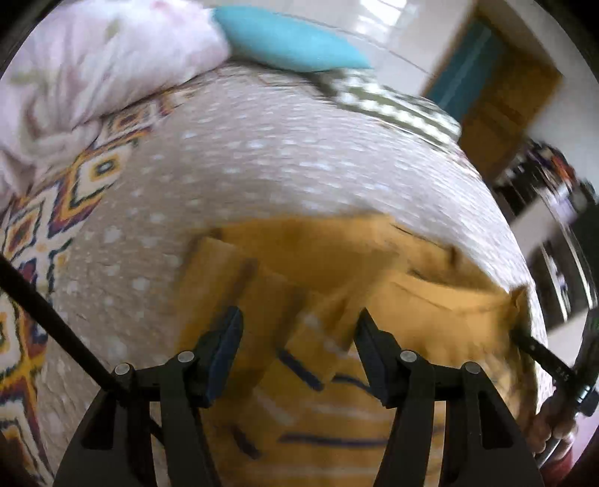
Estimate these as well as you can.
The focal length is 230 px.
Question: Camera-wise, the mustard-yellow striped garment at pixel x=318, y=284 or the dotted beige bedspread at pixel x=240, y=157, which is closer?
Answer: The mustard-yellow striped garment, by the look of it.

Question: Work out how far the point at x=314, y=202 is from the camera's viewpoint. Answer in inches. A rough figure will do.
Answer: The camera is 10 in from the point at x=314, y=202.

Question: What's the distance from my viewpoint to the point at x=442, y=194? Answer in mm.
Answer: Around 373 mm.

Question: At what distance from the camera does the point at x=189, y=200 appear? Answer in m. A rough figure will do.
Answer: It's roughly 0.20 m from the lens.

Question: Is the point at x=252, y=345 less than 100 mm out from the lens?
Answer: no

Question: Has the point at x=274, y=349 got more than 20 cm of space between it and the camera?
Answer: no

